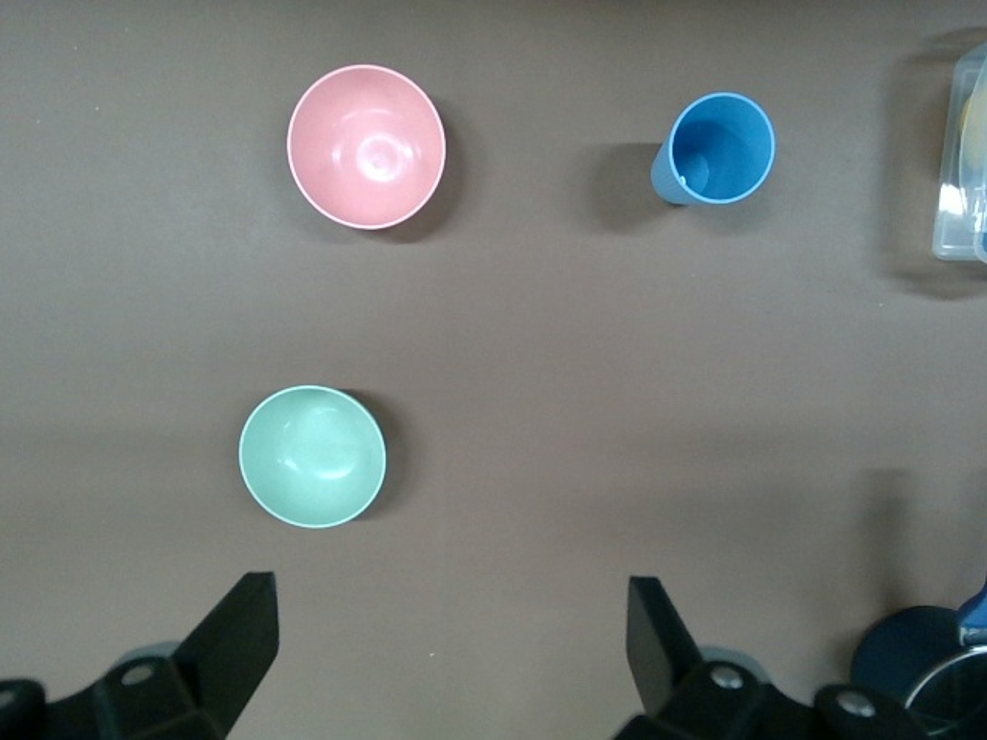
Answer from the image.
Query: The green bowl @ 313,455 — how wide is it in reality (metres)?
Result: 0.134
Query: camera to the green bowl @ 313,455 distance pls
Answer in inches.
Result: 23.6
